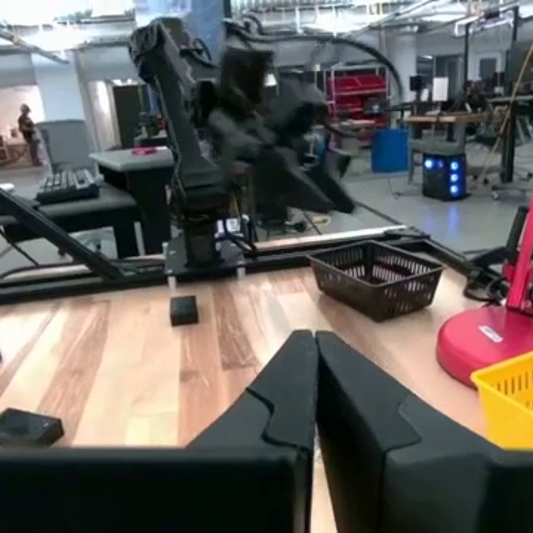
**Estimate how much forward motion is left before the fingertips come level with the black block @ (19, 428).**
23.0 cm.

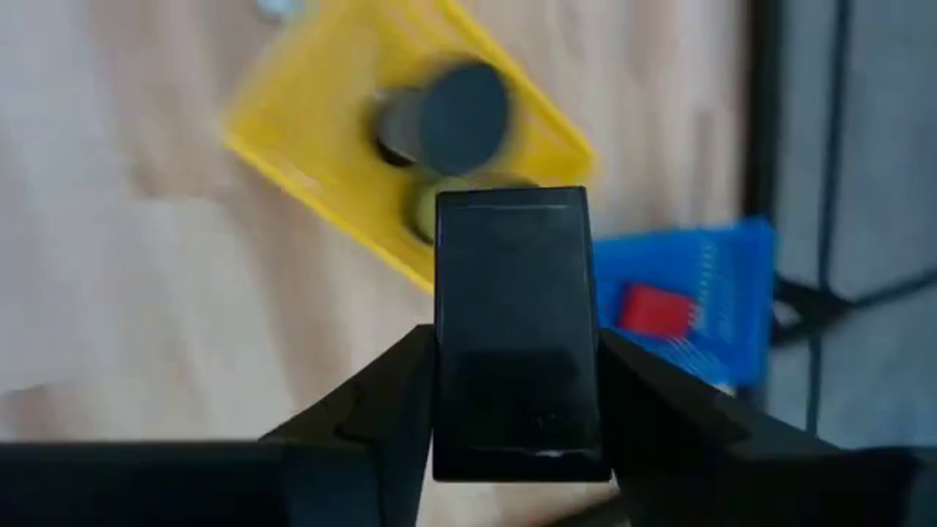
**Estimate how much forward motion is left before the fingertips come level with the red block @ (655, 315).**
21.8 cm.

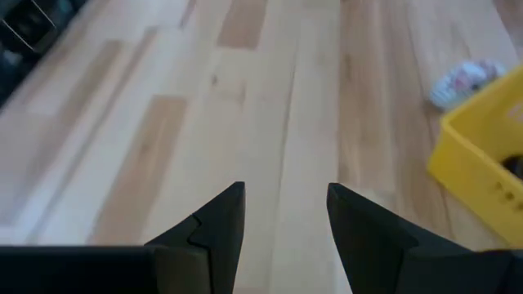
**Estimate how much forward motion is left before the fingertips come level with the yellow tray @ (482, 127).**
11.5 cm.

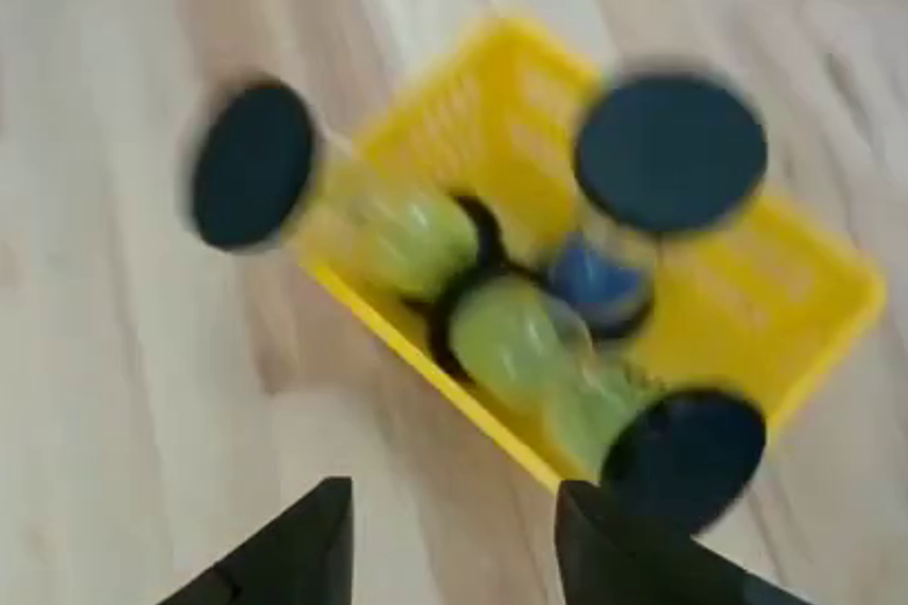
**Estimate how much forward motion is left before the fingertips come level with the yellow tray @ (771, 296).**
14.0 cm.

